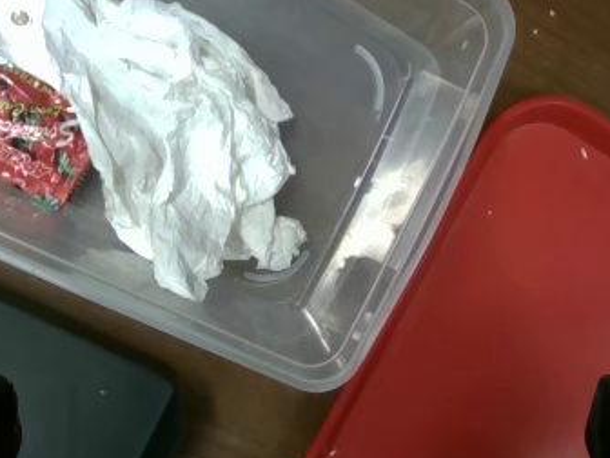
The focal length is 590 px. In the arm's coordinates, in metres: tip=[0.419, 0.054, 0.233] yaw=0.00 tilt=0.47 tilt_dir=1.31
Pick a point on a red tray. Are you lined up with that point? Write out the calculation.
Red tray: pixel (600, 271)
Spot straight below the gripper: (251, 261)
Gap right in the image ≈ 0.217 m
Gap up in the image ≈ -0.011 m
Image right, in the arm's axes = (cos(yaw), sin(yaw)) = (cos(0.00), sin(0.00)) = (1.000, 0.000)
Image up, in the arm's axes = (-sin(yaw), cos(yaw)) = (0.000, 1.000)
Move = gap right · image right + gap up · image up = 0.217 · (1.000, 0.000) + (-0.011) · (0.000, 1.000) = (0.217, -0.011) m
Target = tip + move = (0.419, 0.054) + (0.217, -0.011) = (0.636, 0.043) m
Length of the move = √(0.217² + (-0.011)²) = 0.217 m
Lined up (within 0.02 m)? 0.217 ≥ 0.02, so no
